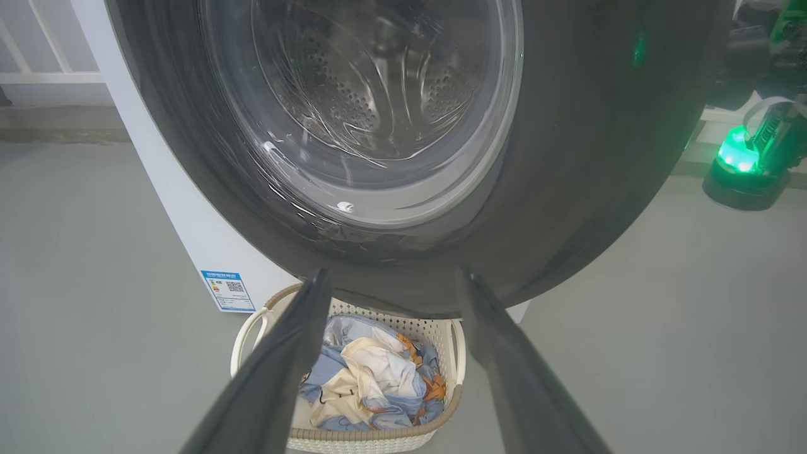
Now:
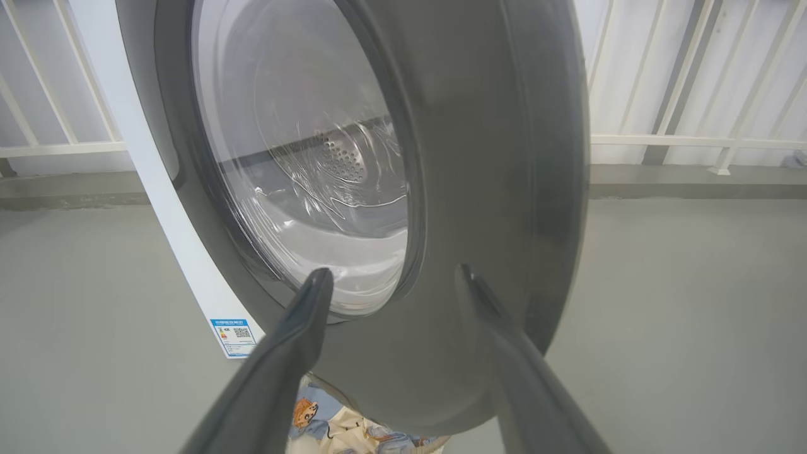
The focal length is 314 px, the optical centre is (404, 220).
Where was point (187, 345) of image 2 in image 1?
[180, 293]
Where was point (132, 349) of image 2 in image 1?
[123, 293]
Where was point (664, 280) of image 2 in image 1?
[685, 265]
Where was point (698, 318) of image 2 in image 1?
[717, 309]
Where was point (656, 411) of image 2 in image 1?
[665, 402]
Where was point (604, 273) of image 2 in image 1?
[623, 253]
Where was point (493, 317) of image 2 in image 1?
on the gripper
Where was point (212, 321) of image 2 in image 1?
[202, 273]
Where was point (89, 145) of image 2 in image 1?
[84, 75]
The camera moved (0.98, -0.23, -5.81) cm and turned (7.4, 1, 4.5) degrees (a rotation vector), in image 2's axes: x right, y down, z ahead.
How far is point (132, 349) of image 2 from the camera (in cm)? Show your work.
Same point in image 1: (123, 293)
Lens distortion: too large to triangulate
Estimated depth ≈ 62.7 cm
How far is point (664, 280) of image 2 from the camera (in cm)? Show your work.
Same point in image 1: (685, 265)
Lens distortion: too large to triangulate
Estimated depth ≈ 81.6 cm
